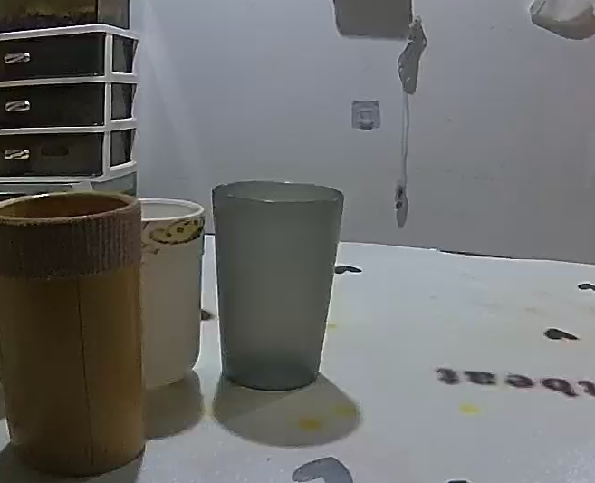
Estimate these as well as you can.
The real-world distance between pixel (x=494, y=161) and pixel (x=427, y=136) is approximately 13.9cm.
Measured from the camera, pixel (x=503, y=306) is 56.2cm away.
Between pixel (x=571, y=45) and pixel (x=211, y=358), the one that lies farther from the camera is pixel (x=571, y=45).
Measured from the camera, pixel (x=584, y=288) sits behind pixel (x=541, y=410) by 25.7cm.
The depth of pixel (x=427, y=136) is 130.3cm.
